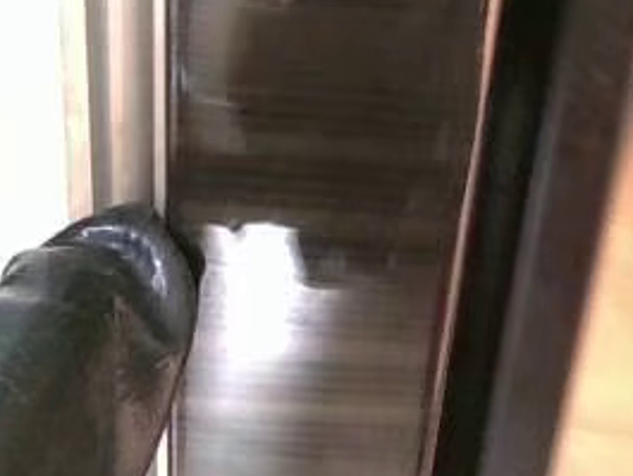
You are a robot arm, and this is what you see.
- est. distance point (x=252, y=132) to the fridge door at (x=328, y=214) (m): 0.012
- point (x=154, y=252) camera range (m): 0.096
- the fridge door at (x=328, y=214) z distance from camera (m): 0.104
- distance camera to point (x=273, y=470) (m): 0.123
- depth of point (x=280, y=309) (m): 0.110
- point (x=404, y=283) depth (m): 0.109
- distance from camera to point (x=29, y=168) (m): 0.103
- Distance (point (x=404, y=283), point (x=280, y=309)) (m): 0.014
